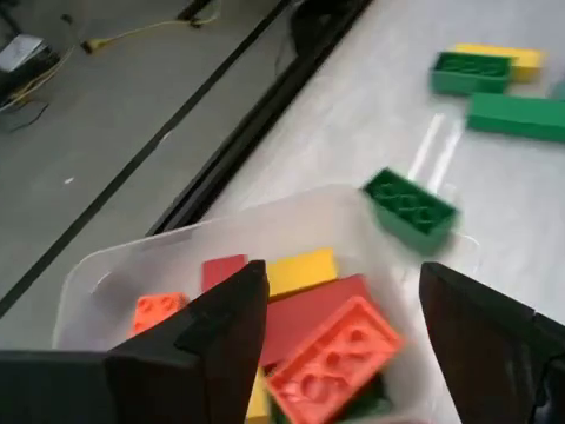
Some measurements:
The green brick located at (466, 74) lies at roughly 0.327m from the camera.
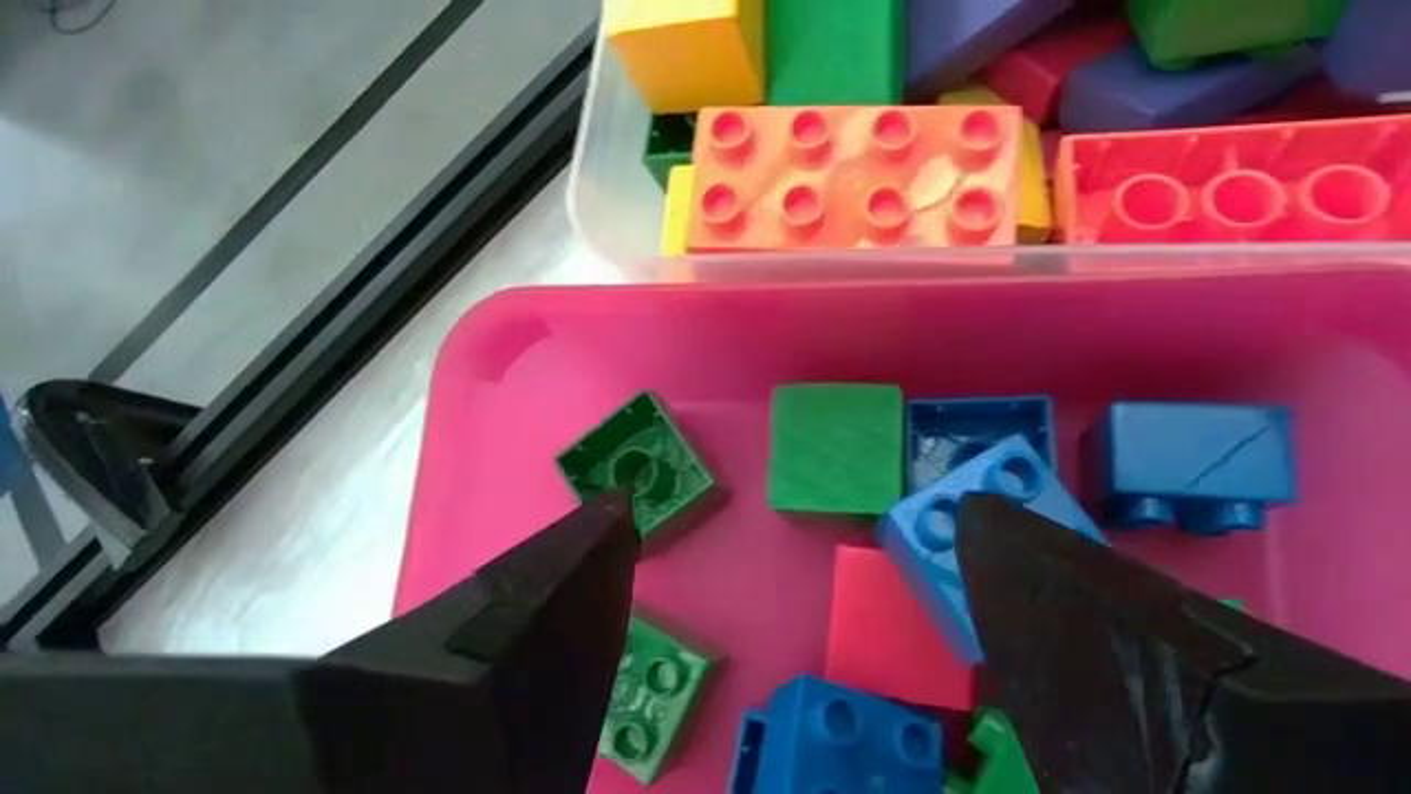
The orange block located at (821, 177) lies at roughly 0.142m from the camera.
